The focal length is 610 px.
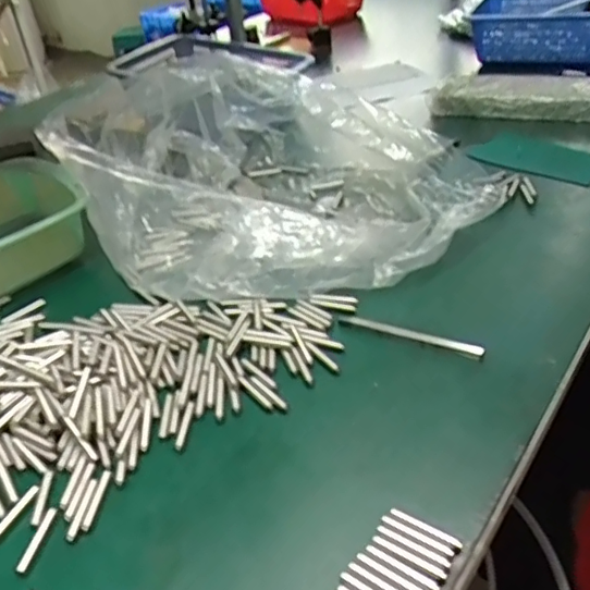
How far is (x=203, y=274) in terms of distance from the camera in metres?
0.658

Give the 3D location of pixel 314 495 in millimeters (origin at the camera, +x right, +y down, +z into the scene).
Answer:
(13, 139, 422)

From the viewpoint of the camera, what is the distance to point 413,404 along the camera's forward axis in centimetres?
49.6

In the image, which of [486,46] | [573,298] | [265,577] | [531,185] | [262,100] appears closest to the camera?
[265,577]

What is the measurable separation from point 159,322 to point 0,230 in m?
0.363

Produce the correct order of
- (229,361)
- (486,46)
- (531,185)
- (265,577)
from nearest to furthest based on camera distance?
(265,577) < (229,361) < (531,185) < (486,46)

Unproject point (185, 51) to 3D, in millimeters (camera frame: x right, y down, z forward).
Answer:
(-221, -492, 1234)

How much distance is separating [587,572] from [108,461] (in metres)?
0.796

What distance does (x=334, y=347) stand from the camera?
22.05 inches

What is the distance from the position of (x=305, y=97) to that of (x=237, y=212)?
0.295m

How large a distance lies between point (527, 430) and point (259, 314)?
273 mm

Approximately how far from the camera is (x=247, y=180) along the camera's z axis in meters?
0.893

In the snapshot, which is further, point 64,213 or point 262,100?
point 262,100

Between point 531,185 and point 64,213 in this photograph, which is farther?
point 531,185

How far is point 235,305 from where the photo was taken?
63.0cm

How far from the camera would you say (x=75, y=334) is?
600 millimetres

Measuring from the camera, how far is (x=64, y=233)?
2.327ft

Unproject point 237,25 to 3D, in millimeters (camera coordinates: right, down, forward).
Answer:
(-118, -558, 1262)

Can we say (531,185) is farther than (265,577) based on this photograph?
Yes

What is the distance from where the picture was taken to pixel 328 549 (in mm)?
388

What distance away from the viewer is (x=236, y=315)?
61.8 cm

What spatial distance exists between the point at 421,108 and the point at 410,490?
0.845 meters

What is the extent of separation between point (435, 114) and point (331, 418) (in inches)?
30.12
